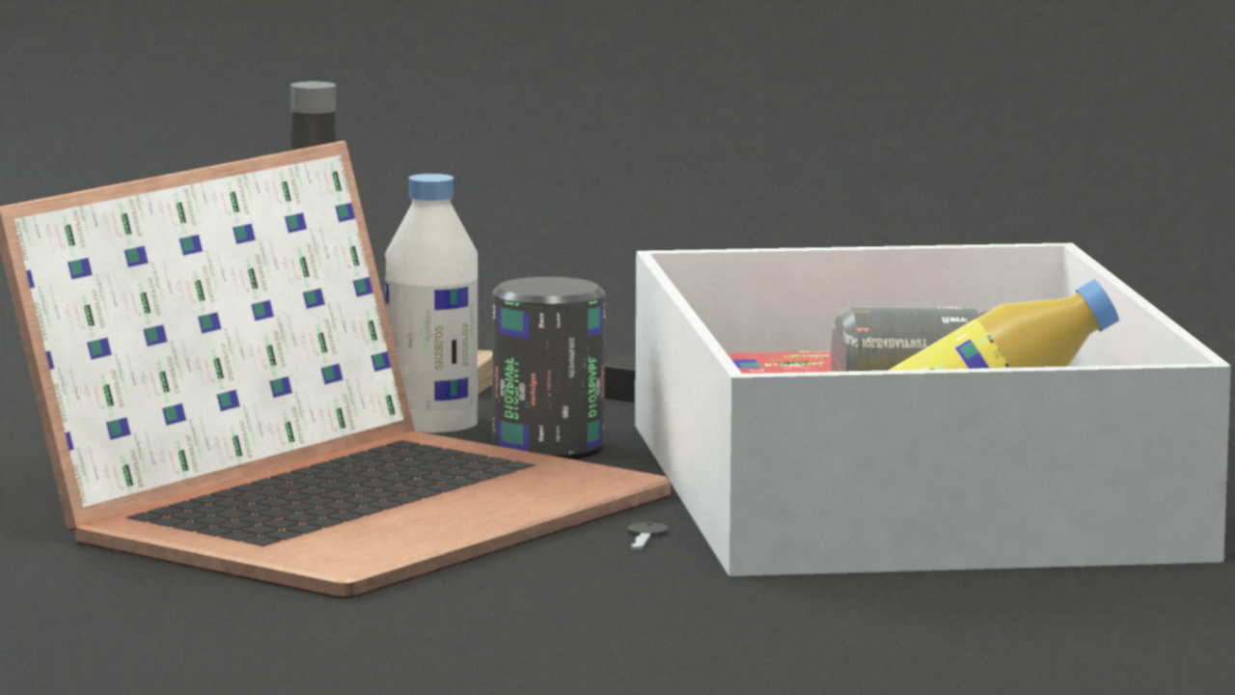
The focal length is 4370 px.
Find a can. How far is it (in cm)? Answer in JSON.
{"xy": [548, 366], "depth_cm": 284.7}
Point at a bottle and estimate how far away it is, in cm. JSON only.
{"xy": [434, 308], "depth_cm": 292.6}
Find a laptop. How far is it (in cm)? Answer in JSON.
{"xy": [258, 387], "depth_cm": 278.5}
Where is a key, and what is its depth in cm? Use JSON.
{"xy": [645, 533], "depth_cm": 266.8}
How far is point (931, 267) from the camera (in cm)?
296.7
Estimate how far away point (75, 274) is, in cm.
267.7
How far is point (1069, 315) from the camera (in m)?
2.645
